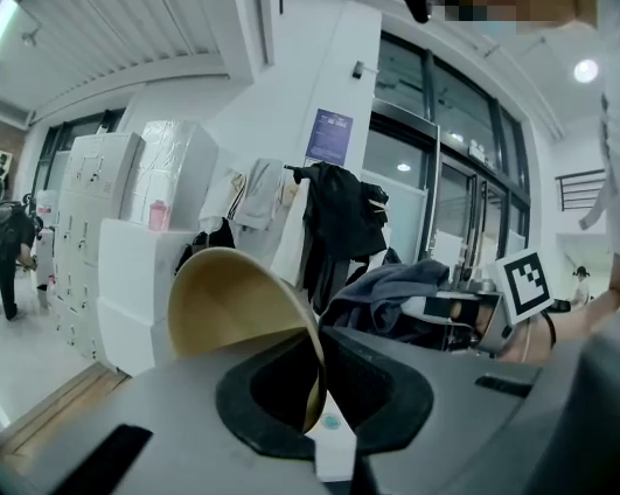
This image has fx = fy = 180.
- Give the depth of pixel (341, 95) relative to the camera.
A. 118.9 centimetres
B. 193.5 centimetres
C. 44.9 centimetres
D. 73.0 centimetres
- A
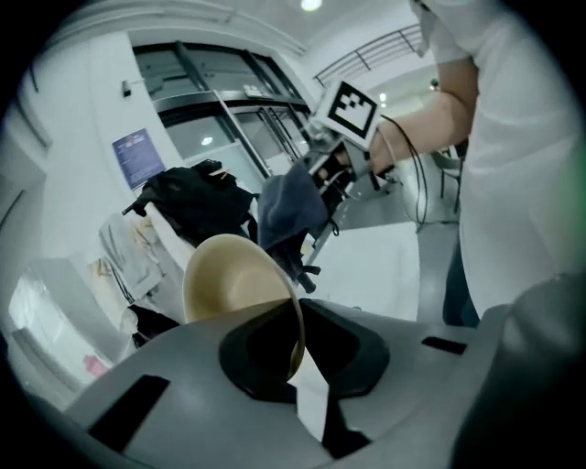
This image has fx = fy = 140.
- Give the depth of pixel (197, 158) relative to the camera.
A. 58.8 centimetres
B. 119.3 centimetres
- B
